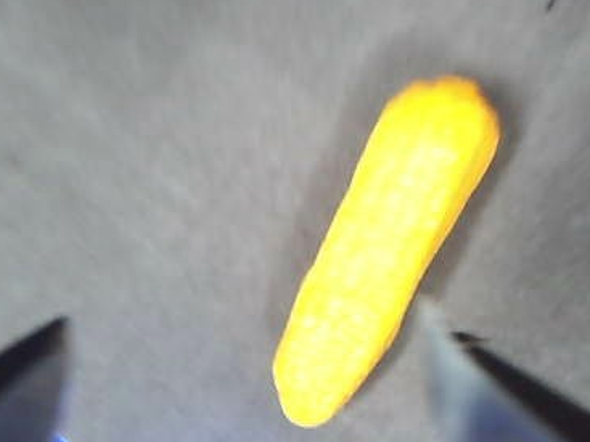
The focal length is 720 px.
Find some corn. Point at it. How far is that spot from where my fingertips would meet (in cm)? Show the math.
Where the fingertips would meet: pixel (251, 337), depth ≈ 13.4 cm
Corn: pixel (430, 147), depth ≈ 24.7 cm
Forward = object depth - fingertip depth = 24.7 - 13.4 = 11.3 cm
Right of the fingertips ≈ 6.1 cm
Down from the fingertips ≈ -4.3 cm
Straight-line distance = √(forward² + right² + down²) = √(11.3² + 6.1² + (-4.3)²) = 13.5 cm
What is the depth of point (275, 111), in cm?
29.8
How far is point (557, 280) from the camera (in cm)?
26.7
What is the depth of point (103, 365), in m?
0.302
